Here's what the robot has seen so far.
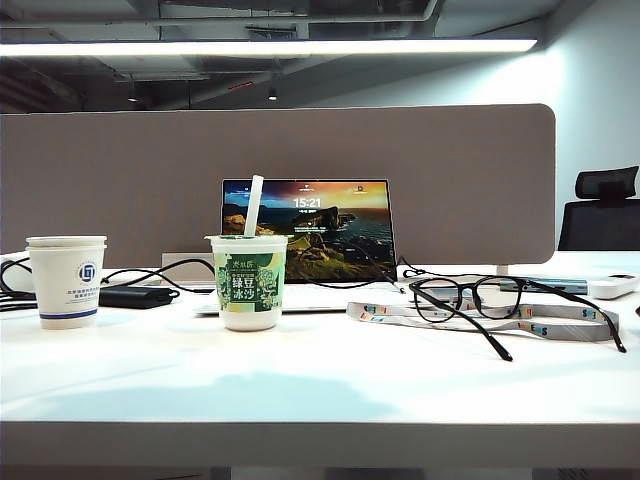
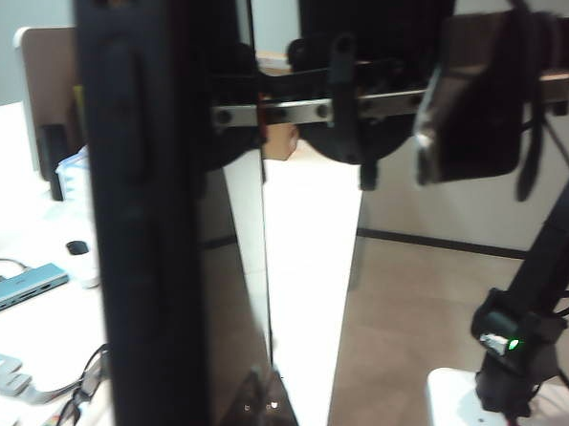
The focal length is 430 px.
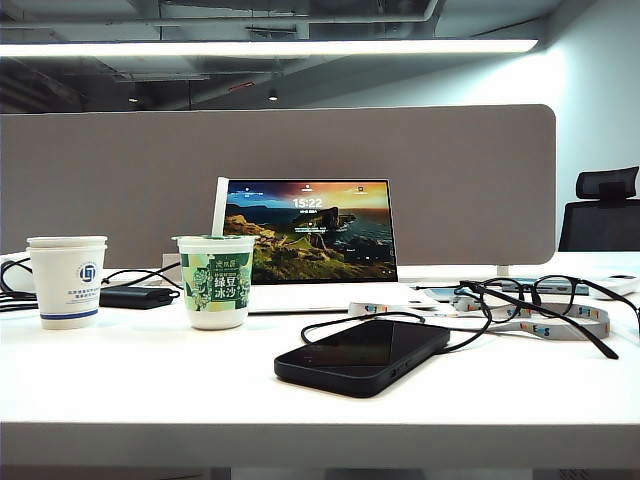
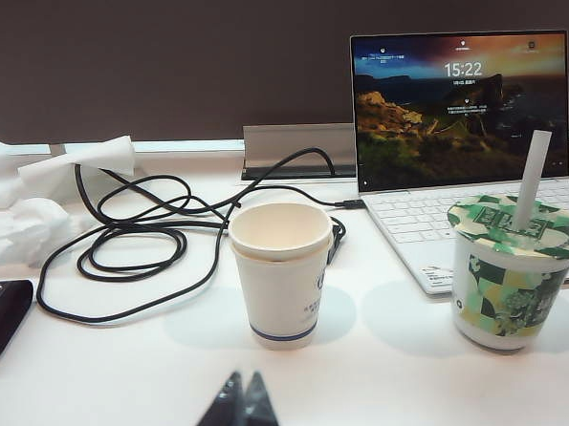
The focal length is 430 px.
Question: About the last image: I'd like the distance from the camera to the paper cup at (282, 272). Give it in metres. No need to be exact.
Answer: 0.28

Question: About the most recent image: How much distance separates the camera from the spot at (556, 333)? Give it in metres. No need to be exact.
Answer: 0.33

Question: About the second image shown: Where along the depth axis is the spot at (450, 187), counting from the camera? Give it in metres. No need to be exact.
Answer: 2.32

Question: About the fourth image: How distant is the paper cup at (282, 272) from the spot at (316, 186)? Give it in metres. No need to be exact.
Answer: 0.33

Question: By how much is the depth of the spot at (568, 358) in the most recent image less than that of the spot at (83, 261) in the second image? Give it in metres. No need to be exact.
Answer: 0.39

